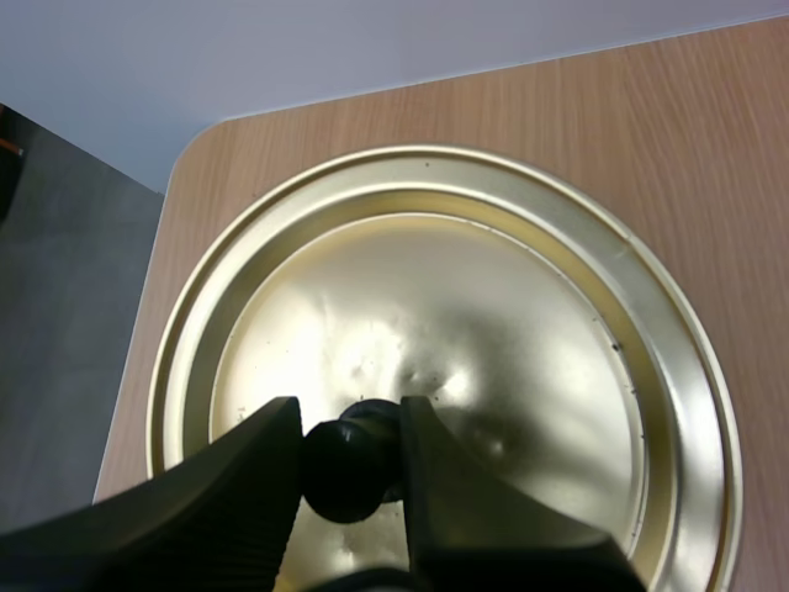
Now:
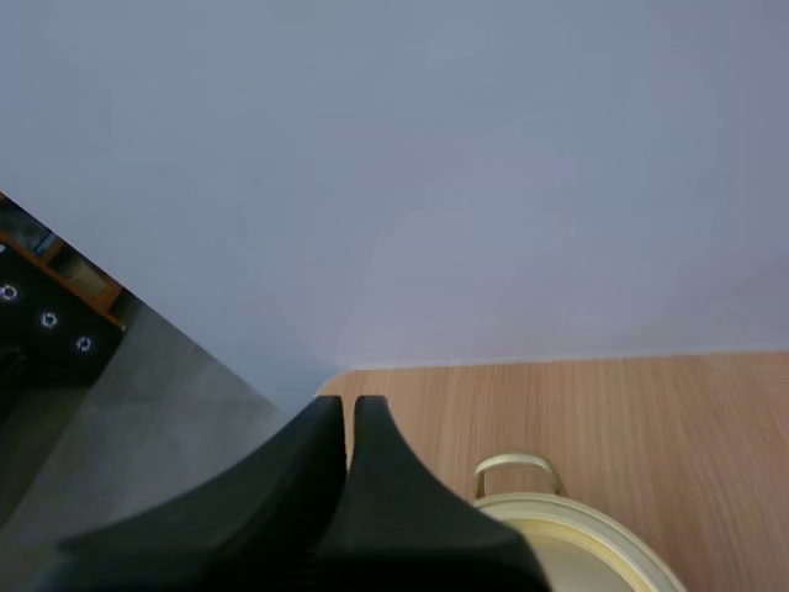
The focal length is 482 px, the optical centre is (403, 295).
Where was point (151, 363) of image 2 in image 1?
[62, 189]
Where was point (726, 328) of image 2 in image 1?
out of view
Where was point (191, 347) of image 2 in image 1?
[104, 167]
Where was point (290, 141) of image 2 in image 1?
out of view
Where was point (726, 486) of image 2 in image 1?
[676, 199]
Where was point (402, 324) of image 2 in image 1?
[254, 28]
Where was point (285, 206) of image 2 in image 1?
out of view
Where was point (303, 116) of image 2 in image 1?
out of view
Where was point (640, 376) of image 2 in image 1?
[581, 79]
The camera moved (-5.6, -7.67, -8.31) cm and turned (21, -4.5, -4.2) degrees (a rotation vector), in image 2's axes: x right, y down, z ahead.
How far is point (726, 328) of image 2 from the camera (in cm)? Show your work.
Match in image 1: out of view, so can't triangulate
Depth ≈ 34.9 cm
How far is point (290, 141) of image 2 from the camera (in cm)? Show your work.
Match in image 1: out of view, so can't triangulate
Depth ≈ 26.9 cm
